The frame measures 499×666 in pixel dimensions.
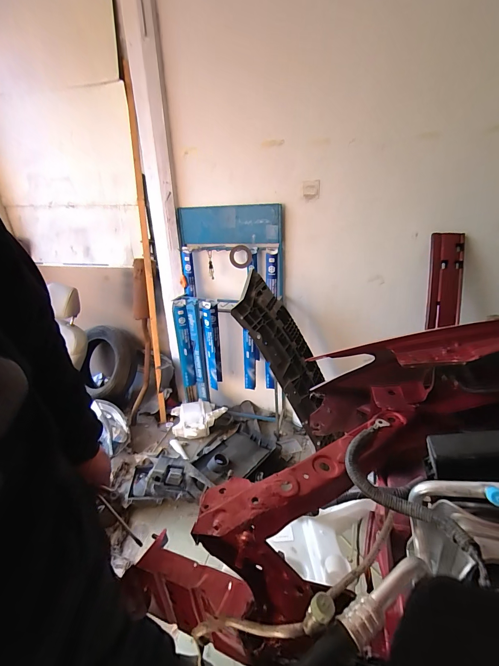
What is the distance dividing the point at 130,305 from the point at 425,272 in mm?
1851

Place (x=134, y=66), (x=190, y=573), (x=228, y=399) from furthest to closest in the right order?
(x=228, y=399) > (x=134, y=66) > (x=190, y=573)

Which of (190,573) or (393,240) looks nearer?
(190,573)

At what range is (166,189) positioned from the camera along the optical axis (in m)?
1.620

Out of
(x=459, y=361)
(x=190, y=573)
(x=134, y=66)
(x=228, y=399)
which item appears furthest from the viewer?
(x=228, y=399)

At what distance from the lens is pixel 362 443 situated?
402mm

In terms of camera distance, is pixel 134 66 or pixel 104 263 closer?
pixel 134 66

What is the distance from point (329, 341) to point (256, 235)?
0.710 metres

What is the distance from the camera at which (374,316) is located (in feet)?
5.406

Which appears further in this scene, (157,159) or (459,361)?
(157,159)

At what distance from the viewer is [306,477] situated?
373 mm

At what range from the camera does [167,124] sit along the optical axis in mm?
1441

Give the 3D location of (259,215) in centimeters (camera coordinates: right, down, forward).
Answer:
(4.8, -59.0, 155.3)

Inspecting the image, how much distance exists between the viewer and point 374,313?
164.5cm

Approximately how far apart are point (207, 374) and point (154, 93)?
1.461 meters

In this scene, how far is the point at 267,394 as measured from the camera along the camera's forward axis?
2054mm

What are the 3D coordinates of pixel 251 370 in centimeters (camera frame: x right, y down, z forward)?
(1.1, 21.8, 179.9)

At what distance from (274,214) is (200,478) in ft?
4.368

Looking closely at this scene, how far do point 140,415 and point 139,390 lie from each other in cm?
18.5

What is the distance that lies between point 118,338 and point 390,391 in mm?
2094

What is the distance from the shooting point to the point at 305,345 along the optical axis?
1.695 m

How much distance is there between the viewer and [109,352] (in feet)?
7.778

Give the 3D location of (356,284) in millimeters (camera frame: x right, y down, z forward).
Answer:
(584, -263, 1676)
